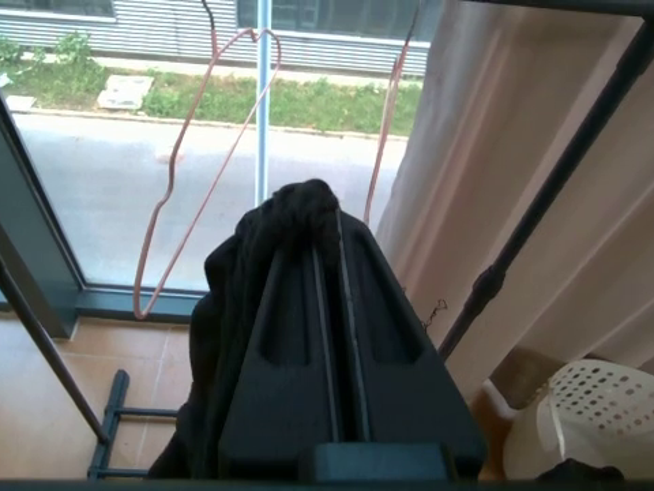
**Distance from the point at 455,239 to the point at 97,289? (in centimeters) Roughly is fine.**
approx. 115 centimeters

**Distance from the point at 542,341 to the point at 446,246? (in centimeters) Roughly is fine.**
approx. 56 centimeters

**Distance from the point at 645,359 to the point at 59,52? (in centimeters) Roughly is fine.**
approx. 153 centimeters

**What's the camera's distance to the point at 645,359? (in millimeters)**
approx. 1176 millimeters

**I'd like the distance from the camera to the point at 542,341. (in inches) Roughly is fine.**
approx. 49 inches

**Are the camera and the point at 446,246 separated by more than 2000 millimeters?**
no

